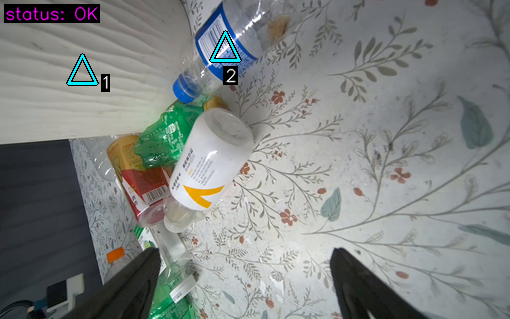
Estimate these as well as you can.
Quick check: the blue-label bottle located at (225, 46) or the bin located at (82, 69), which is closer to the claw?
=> Closer one's the blue-label bottle.
